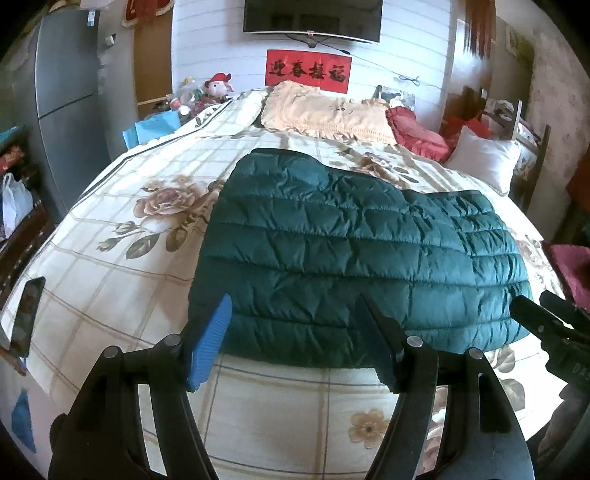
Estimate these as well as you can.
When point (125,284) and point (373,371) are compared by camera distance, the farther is point (125,284).
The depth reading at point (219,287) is 184 mm.
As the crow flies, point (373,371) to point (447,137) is 1472 mm.
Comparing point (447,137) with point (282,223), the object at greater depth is point (447,137).
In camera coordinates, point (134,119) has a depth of 1209 mm.
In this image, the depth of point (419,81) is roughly 943 mm.
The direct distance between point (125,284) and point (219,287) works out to 181 mm.
